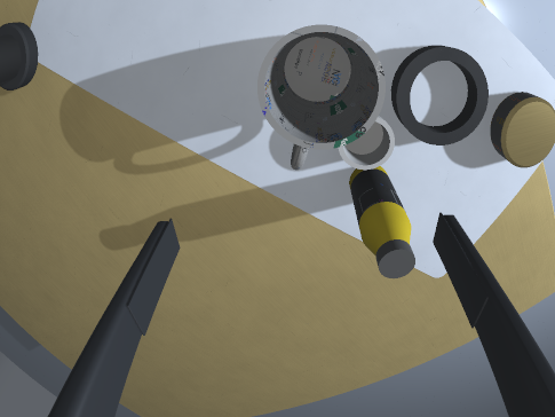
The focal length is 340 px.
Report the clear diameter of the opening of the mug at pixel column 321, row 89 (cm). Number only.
7.9

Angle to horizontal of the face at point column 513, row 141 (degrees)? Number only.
0

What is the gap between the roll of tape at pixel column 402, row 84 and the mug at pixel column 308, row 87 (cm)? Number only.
3.8

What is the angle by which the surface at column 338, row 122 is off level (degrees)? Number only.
88

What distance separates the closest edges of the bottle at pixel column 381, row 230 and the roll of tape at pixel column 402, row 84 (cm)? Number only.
5.2

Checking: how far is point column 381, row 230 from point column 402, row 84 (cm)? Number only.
14.4

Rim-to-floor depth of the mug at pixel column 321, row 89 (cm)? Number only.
11.2

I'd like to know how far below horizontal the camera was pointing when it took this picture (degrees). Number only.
59

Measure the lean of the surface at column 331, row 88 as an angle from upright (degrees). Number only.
90

